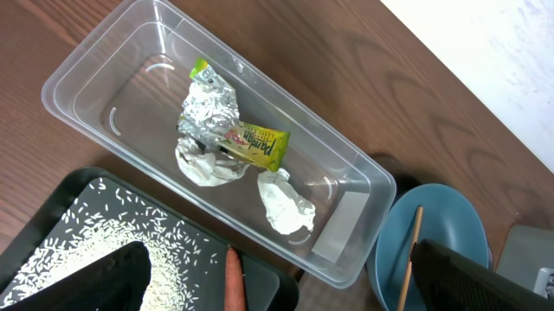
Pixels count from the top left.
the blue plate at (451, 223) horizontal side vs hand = right
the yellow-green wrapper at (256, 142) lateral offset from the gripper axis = left by 1.0 inches
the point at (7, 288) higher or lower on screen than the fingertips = lower
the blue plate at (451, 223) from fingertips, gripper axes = right by 10.5 inches, down by 8.3 inches, forward by 10.7 inches
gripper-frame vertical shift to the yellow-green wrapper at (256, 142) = down by 2.2 inches
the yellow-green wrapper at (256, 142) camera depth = 12.7 inches
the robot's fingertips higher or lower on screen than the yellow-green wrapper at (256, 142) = lower
